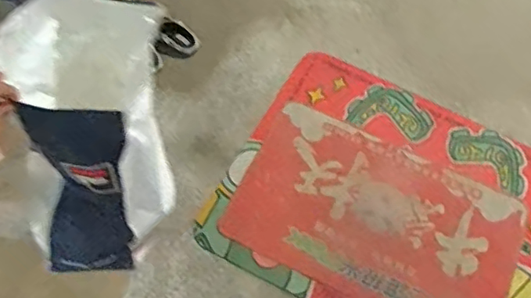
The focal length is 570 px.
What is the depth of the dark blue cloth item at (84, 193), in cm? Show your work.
Edge pixels: (69, 110), (83, 270)
True size ≈ 20.7 cm
Size in pixels = √((83 − 69)² + (270 − 110)²) = 161 px
Distance = focal length × true size / size in pixels = 570 × 20.7 / 161 = 73.3 cm
